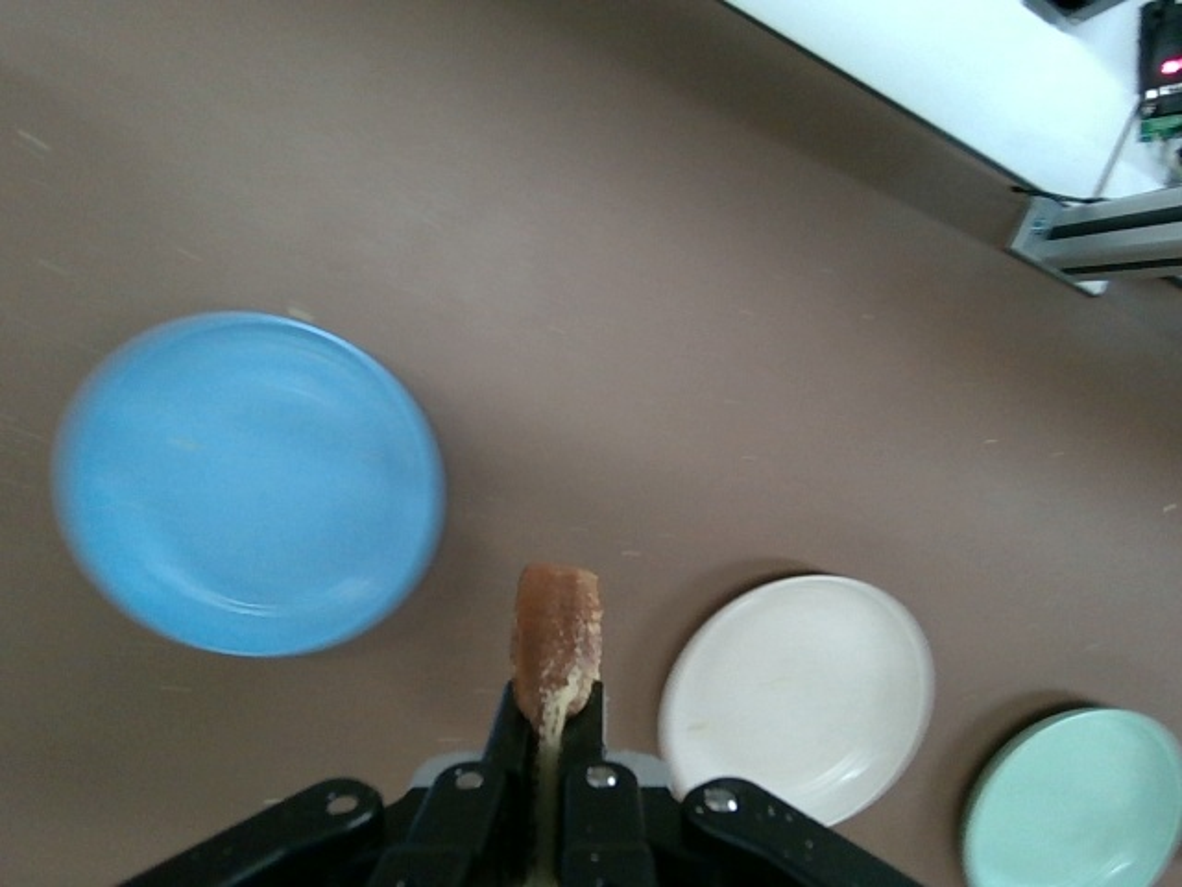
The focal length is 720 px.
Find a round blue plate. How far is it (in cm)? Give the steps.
Pixel: (248, 485)
Endpoints: (59, 431), (438, 539)
Span in pixels = √((438 - 59)² + (539 - 431)²) = 394 px
Actual span ≈ 22.2 cm
Depth = focal length · actual span / span in pixels = 720 · 22.2 / 394 = 40.6 cm
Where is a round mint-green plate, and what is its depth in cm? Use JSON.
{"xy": [1079, 806], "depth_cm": 58.0}
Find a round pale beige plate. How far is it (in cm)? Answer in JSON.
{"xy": [798, 697], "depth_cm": 51.7}
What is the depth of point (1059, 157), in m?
0.490
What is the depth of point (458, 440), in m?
0.446
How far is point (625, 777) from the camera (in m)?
0.118
